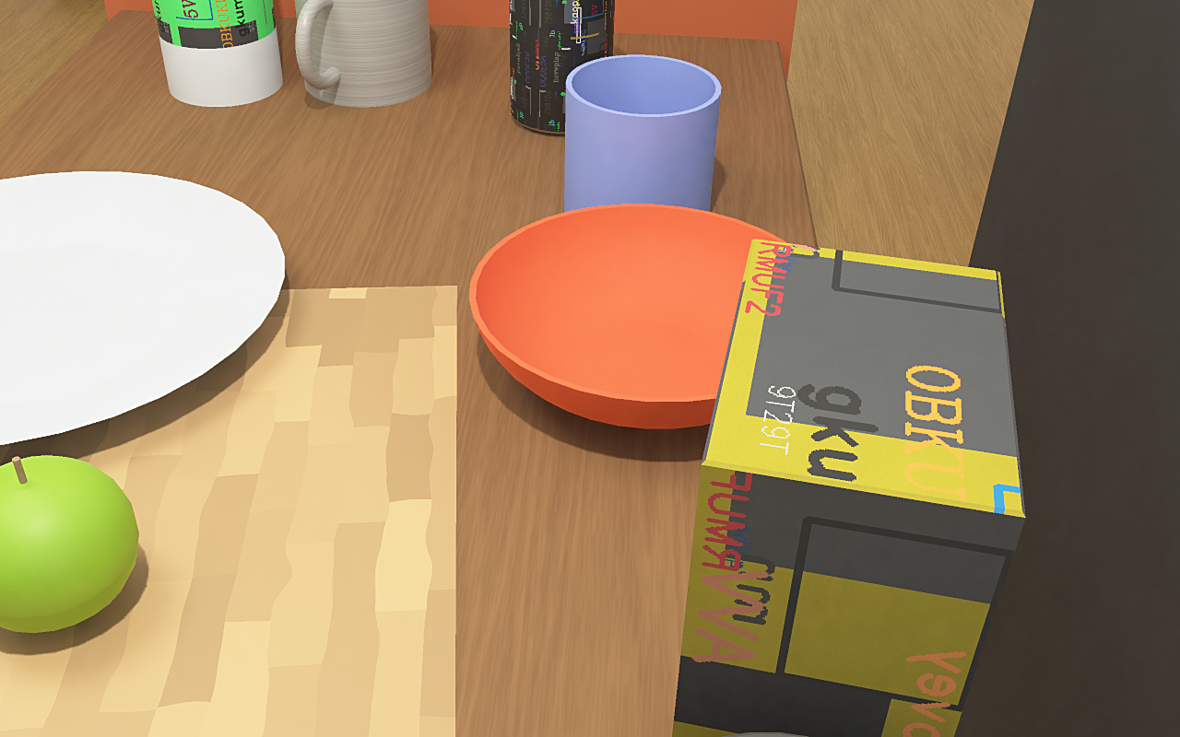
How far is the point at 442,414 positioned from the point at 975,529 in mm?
337

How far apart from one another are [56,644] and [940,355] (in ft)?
1.074

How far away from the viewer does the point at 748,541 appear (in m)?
0.248

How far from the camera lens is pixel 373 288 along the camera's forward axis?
0.622 meters

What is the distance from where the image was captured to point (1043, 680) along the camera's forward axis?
2.675ft

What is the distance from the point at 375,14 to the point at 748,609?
1.983ft

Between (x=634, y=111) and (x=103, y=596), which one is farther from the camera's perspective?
(x=634, y=111)

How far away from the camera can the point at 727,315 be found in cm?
59.4

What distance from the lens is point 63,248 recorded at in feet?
2.093

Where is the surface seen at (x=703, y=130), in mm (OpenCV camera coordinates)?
(60, -126, 636)

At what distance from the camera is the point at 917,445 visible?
0.244m

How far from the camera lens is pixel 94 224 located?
2.132 ft

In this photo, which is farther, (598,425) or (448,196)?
(448,196)

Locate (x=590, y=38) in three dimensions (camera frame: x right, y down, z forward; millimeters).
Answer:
(0, -203, 737)

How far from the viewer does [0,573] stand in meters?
0.396

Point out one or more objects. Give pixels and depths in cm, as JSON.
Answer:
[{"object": "box", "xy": [851, 499], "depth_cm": 23.6}, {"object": "bowl", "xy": [617, 310], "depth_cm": 60.3}]

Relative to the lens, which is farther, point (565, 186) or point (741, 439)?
point (565, 186)

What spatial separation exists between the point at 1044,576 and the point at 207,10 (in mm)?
668
